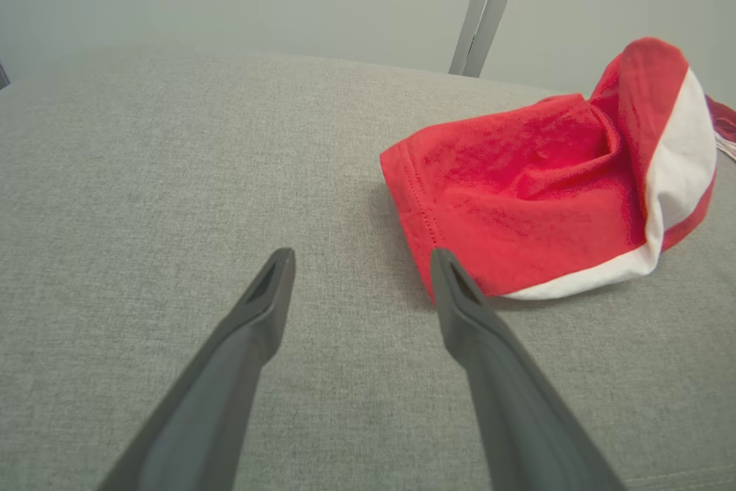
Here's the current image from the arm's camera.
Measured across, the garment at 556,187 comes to 113 mm.
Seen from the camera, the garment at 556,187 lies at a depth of 209 mm.
